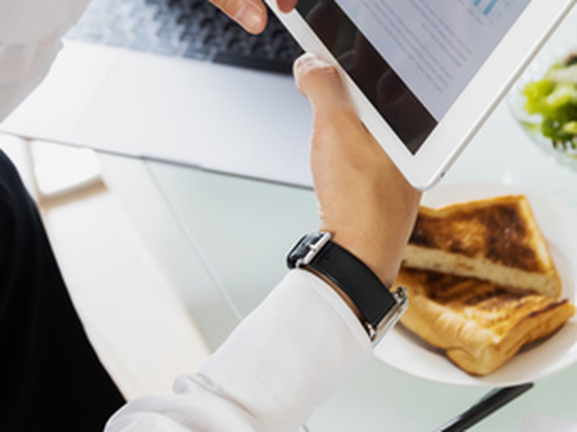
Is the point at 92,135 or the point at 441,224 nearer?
the point at 441,224

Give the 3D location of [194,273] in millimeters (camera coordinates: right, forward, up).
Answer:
(-94, 1172, -57)

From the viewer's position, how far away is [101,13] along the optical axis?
140cm

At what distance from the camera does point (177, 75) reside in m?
1.32

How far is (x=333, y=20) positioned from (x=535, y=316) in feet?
0.98

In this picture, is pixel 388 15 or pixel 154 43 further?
pixel 154 43

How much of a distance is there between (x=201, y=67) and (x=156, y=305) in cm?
71

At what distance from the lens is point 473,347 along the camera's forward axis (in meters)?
0.91

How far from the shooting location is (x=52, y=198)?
6.94 ft

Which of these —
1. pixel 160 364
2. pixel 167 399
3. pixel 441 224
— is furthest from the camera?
pixel 160 364

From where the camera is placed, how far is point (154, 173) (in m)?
1.23

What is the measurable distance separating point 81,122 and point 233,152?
0.59ft

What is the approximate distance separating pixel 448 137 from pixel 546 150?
0.28 metres

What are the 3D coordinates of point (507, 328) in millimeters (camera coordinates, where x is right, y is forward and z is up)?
(169, 904, -87)

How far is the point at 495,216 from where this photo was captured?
1022mm

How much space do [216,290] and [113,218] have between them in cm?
100

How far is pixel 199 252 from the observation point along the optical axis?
3.77ft

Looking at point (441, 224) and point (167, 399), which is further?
point (441, 224)

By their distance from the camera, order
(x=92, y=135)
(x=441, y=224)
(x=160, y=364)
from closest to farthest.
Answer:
1. (x=441, y=224)
2. (x=92, y=135)
3. (x=160, y=364)

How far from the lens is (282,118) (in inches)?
49.4

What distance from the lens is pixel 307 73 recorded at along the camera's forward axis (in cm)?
97

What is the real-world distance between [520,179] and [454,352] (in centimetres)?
31

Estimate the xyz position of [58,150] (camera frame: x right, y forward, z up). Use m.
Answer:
(-0.44, 2.21, 0.13)
